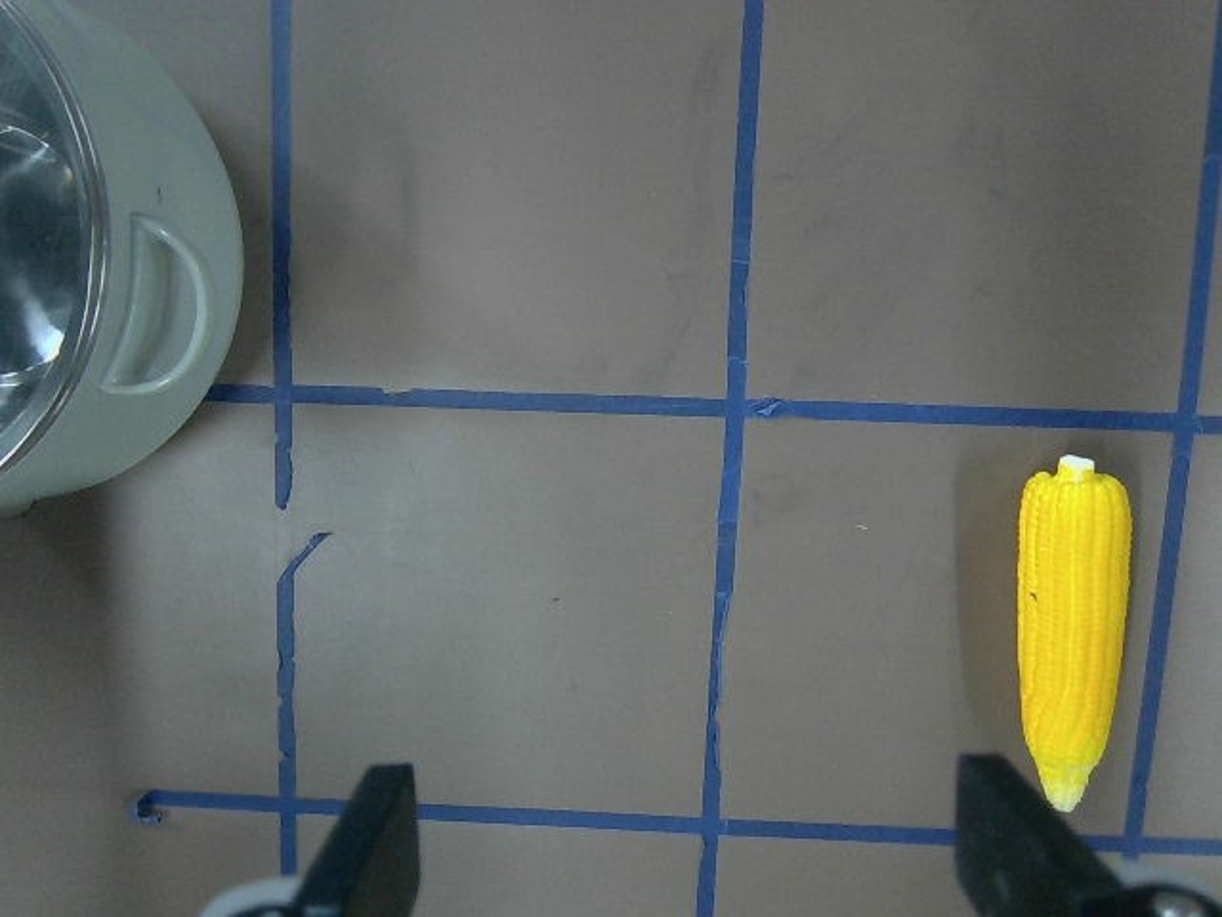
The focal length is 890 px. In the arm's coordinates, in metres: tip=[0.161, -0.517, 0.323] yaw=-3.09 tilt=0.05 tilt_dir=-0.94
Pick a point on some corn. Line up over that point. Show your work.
Corn: at (1075, 520)
Spot straight below the gripper: (659, 531)
Gap right in the picture ≈ 0.200 m
Gap up in the picture ≈ 0.008 m
Picture right, in the arm's axes = (cos(yaw), sin(yaw)) = (cos(-3.09), sin(-3.09)) = (-0.999, -0.052)
Picture up, in the arm's axes = (-sin(yaw), cos(yaw)) = (0.052, -0.999)
Move = gap right × picture right + gap up × picture up = 0.200 × (-0.999, -0.052) + 0.008 × (0.052, -0.999) = (-0.199, -0.018) m
Goal = tip + move = (0.161, -0.517) + (-0.199, -0.018) = (-0.038, -0.535) m
Length of the move = √((-0.199)² + (-0.018)²) = 0.200 m
Lined up before the move (within 0.02 m)? 0.200 ≥ 0.02, so no
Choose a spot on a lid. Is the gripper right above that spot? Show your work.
Lid: at (48, 172)
Spot straight below the gripper: (659, 531)
Gap right in the picture ≈ -0.287 m
Gap up in the picture ≈ 0.185 m
Picture right, in the arm's axes = (cos(yaw), sin(yaw)) = (cos(-3.09), sin(-3.09)) = (-0.999, -0.052)
Picture up, in the arm's axes = (-sin(yaw), cos(yaw)) = (0.052, -0.999)
Move = gap right × picture right + gap up × picture up = -0.287 × (-0.999, -0.052) + 0.185 × (0.052, -0.999) = (0.296, -0.170) m
Goal = tip + move = (0.161, -0.517) + (0.296, -0.170) = (0.457, -0.687) m
Length of the move = √(0.296² + (-0.170)²) = 0.341 m
Lined up (within 0.02 m)? 0.341 ≥ 0.02, so no
